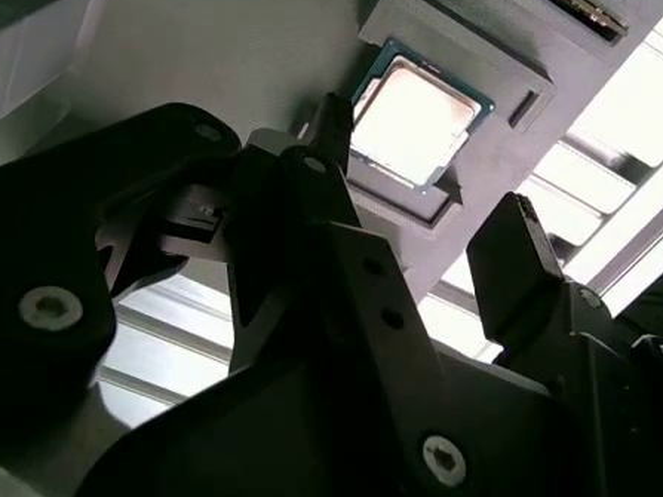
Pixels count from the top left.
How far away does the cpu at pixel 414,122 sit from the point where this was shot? 17.2 centimetres
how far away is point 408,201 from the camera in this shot 19.3 centimetres
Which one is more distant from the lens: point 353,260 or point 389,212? Point 389,212
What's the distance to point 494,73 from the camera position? 16.4 centimetres
